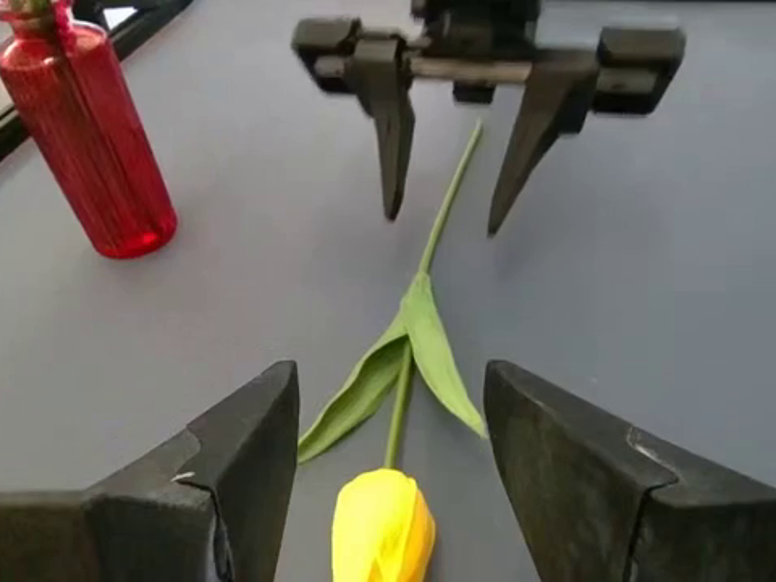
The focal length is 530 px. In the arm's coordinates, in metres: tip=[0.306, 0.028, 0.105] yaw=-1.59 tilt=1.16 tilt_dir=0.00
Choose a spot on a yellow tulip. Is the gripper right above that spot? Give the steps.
Yellow tulip: pixel (382, 532)
Where the gripper would land: (386, 544)
Offset right in the picture ≈ -0.001 m
Offset up in the picture ≈ 0.003 m
Picture right, in the arm's axes = (cos(yaw), sin(yaw)) = (cos(-1.59), sin(-1.59)) = (-0.019, -1.000)
Picture up, in the arm's axes = (-sin(yaw), cos(yaw)) = (1.000, -0.019)
Move = offset right × picture right + offset up × picture up = -0.001 × (-0.019, -1.000) + 0.003 × (1.000, -0.019) = (0.003, 0.001) m
Target = tip + move = (0.306, 0.028) + (0.003, 0.001) = (0.309, 0.029) m
Distance to move = √(0.003² + 0.001²) = 0.003 m
Lined up (within 0.02 m)? 0.003 < 0.02, so yes
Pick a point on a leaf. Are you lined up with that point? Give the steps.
Leaf: pixel (432, 354)
Where the gripper would land: (386, 544)
Offset right in the picture ≈ 0.025 m
Offset up in the picture ≈ 0.087 m
Picture right, in the arm's axes = (cos(yaw), sin(yaw)) = (cos(-1.59), sin(-1.59)) = (-0.019, -1.000)
Picture up, in the arm's axes = (-sin(yaw), cos(yaw)) = (1.000, -0.019)
Move = offset right × picture right + offset up × picture up = 0.025 × (-0.019, -1.000) + 0.087 × (1.000, -0.019) = (0.087, -0.027) m
Target = tip + move = (0.306, 0.028) + (0.087, -0.027) = (0.393, 0.001) m
Distance to move = √(0.087² + (-0.027)²) = 0.091 m
Lined up (within 0.02 m)? 0.091 ≥ 0.02, so no
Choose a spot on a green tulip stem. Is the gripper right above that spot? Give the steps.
Green tulip stem: pixel (404, 380)
Where the gripper would land: (386, 544)
Offset right in the picture ≈ 0.012 m
Offset up in the picture ≈ 0.078 m
Picture right, in the arm's axes = (cos(yaw), sin(yaw)) = (cos(-1.59), sin(-1.59)) = (-0.019, -1.000)
Picture up, in the arm's axes = (-sin(yaw), cos(yaw)) = (1.000, -0.019)
Move = offset right × picture right + offset up × picture up = 0.012 × (-0.019, -1.000) + 0.078 × (1.000, -0.019) = (0.078, -0.013) m
Target = tip + move = (0.306, 0.028) + (0.078, -0.013) = (0.384, 0.015) m
Distance to move = √(0.078² + (-0.013)²) = 0.079 m
Lined up (within 0.02 m)? 0.079 ≥ 0.02, so no
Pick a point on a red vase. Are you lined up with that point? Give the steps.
Red vase: pixel (55, 62)
Where the gripper would land: (386, 544)
Offset right in the picture ≈ -0.139 m
Offset up in the picture ≈ 0.174 m
Picture right, in the arm's axes = (cos(yaw), sin(yaw)) = (cos(-1.59), sin(-1.59)) = (-0.019, -1.000)
Picture up, in the arm's axes = (-sin(yaw), cos(yaw)) = (1.000, -0.019)
Move = offset right × picture right + offset up × picture up = -0.139 × (-0.019, -1.000) + 0.174 × (1.000, -0.019) = (0.177, 0.136) m
Target = tip + move = (0.306, 0.028) + (0.177, 0.136) = (0.483, 0.164) m
Distance to move = √(0.177² + 0.136²) = 0.223 m
Lined up (within 0.02 m)? 0.223 ≥ 0.02, so no
